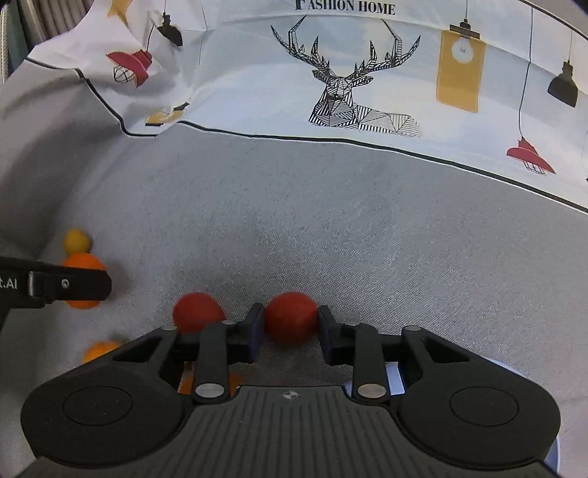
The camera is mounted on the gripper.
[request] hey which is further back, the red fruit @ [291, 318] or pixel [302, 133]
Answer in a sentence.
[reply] Pixel [302, 133] is more distant.
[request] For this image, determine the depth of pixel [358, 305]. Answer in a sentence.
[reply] The depth is 6.7 in.
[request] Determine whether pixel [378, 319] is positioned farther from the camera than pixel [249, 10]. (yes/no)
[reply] No.
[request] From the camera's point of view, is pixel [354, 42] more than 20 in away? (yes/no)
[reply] No.
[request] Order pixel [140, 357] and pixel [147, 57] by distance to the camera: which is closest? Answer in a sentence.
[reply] Pretty sure it's pixel [140, 357].
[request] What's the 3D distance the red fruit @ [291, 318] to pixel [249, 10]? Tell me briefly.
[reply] Close to 15.2 in.
